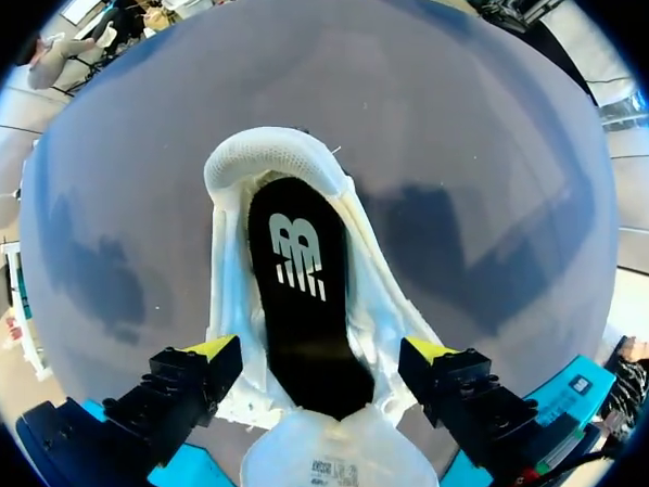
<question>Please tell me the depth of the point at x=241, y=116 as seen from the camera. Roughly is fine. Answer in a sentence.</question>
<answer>It's roughly 17 cm from the lens.</answer>
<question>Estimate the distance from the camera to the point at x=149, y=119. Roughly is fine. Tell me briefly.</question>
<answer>Approximately 17 cm.</answer>
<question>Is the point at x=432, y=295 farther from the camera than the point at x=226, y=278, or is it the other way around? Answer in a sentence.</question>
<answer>The more distant is the point at x=432, y=295.</answer>
